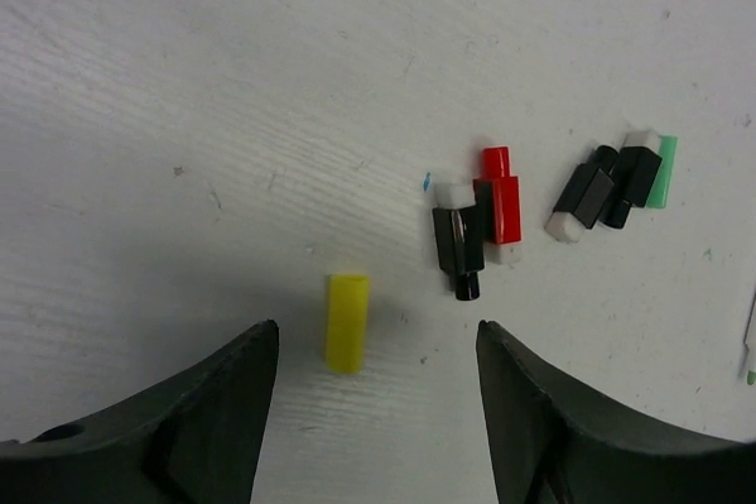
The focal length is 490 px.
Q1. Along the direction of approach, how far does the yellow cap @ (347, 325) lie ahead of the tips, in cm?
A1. 0.7 centimeters

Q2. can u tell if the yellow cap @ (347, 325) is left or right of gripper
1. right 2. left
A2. 2

